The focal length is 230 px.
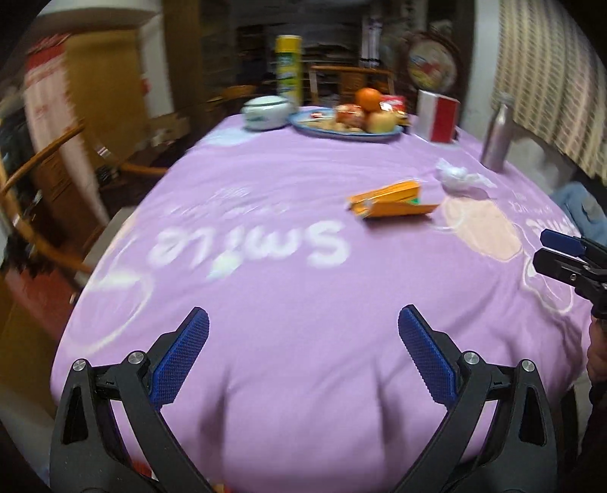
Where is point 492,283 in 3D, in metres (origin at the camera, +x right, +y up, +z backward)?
(0.219, -0.047, -0.204)

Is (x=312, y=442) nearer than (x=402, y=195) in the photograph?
Yes

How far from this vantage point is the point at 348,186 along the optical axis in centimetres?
35.3

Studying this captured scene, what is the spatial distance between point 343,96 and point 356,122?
1029 mm

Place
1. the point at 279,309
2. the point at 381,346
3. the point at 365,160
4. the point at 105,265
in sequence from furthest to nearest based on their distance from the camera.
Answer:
the point at 365,160 → the point at 105,265 → the point at 279,309 → the point at 381,346

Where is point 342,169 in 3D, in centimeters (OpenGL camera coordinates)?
(6.7, 13.1, -39.7)

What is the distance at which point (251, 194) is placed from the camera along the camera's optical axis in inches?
13.40

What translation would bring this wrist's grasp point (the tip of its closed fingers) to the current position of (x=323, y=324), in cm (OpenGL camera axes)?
(1.6, -3.4, -5.8)

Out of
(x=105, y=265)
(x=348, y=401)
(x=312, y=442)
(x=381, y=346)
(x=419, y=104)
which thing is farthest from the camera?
(x=419, y=104)

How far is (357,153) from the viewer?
17.83 inches

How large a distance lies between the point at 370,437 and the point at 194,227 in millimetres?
298

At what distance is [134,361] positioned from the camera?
0.057 meters

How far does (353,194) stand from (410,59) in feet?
1.854

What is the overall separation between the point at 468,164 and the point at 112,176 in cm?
210.1

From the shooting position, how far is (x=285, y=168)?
40.1cm

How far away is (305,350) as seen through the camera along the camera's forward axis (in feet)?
0.560

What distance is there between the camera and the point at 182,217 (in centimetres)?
30.1

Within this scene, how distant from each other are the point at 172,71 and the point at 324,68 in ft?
5.306

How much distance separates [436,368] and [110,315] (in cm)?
27.7

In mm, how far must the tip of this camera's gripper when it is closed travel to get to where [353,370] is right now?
76

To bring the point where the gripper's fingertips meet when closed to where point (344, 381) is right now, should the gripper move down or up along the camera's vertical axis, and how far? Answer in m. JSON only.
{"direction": "down", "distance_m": 0.067}

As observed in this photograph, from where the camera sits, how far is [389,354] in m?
0.162

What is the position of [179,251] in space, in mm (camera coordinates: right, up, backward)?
(-150, -10, -253)

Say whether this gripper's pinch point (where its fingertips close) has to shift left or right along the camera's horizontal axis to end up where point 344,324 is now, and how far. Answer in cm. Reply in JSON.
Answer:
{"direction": "right", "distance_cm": 3.4}

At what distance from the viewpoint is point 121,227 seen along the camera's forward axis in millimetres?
279

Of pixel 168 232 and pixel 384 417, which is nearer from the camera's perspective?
pixel 384 417

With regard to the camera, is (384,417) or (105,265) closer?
(384,417)
